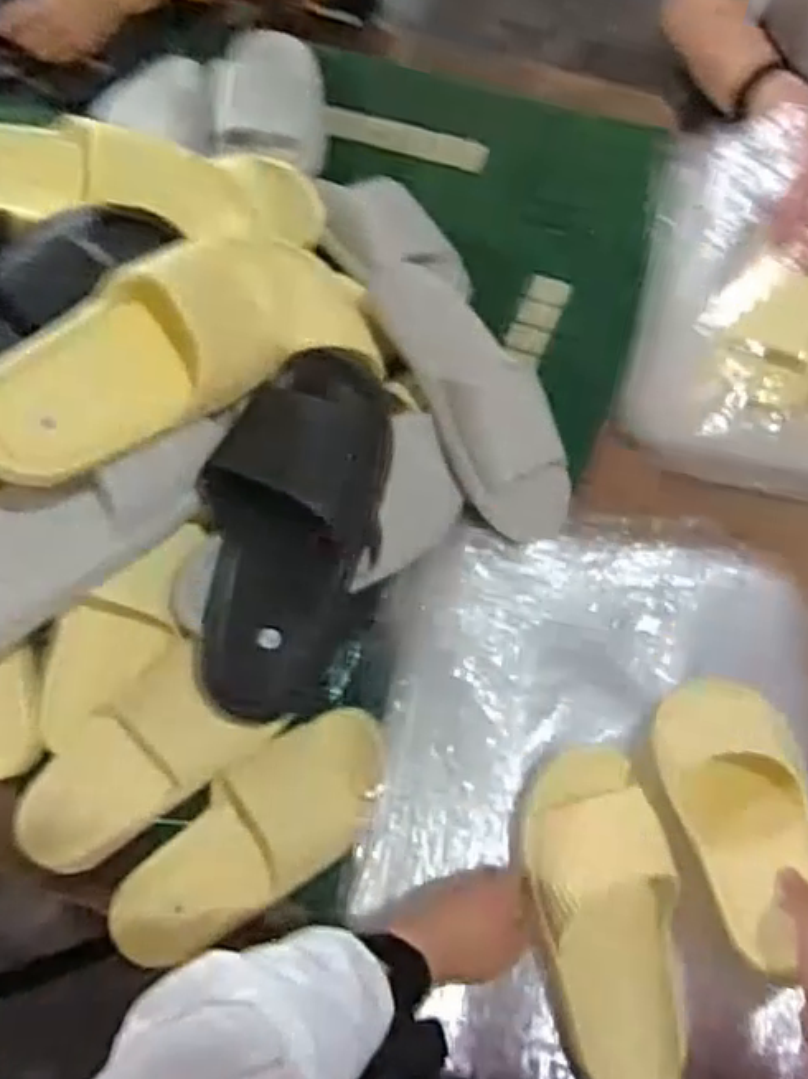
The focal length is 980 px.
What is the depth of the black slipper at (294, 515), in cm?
73.4
